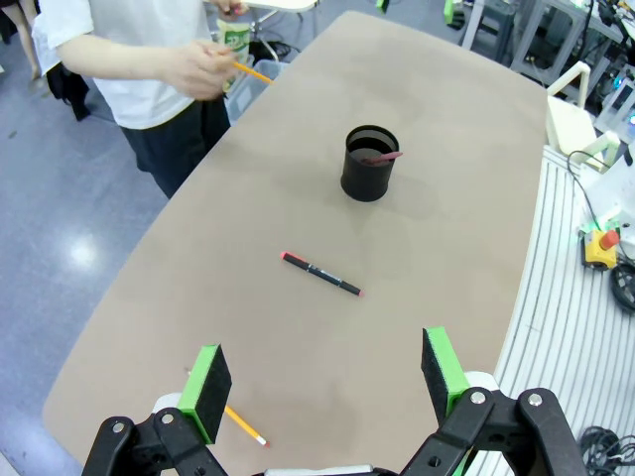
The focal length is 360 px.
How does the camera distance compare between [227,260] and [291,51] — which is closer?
[227,260]

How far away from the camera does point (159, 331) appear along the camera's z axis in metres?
0.498

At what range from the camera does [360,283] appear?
0.541m

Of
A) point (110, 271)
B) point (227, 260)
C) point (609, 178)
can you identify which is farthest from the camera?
point (110, 271)

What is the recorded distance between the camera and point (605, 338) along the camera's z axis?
2.063ft

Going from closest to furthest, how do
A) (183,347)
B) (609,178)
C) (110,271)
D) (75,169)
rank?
1. (183,347)
2. (609,178)
3. (110,271)
4. (75,169)

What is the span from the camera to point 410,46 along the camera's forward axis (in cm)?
80.7

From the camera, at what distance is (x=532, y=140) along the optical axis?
2.245 feet

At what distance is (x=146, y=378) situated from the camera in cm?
46.7

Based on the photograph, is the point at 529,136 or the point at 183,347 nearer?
the point at 183,347

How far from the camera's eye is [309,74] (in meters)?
0.741

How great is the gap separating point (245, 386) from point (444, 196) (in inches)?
17.85

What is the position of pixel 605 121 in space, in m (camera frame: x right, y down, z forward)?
(2.086, -0.918, 1.944)

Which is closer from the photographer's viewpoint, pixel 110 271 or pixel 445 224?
pixel 445 224

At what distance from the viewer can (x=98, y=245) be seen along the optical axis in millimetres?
1577

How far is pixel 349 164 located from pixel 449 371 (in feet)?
1.511

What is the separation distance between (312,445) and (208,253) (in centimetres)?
33.0

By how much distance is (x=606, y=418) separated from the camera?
549mm

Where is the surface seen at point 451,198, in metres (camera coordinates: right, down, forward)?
(0.231, -0.084, 0.610)

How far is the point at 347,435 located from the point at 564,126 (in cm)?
118.3

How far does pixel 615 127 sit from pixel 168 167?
2931 millimetres

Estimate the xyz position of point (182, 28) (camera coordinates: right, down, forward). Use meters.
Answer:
(-0.289, -0.451, 0.610)

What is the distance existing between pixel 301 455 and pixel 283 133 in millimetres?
553
